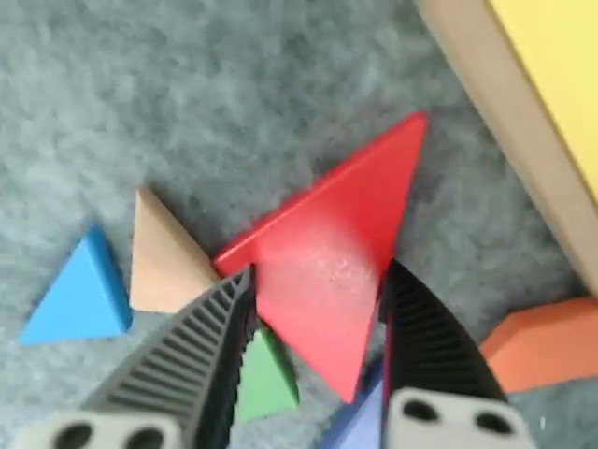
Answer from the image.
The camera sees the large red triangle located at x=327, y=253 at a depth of 11.7cm.
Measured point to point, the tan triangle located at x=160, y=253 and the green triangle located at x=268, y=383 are 5.2cm apart.
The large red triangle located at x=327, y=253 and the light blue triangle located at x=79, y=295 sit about 7.0cm from each other.
